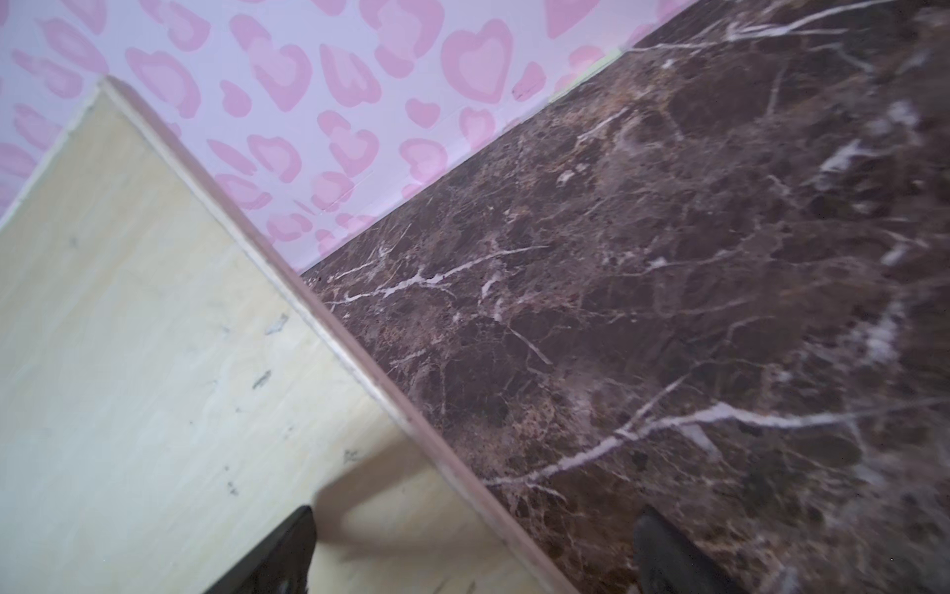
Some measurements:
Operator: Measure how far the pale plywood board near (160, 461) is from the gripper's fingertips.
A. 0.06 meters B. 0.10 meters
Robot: B. 0.10 meters
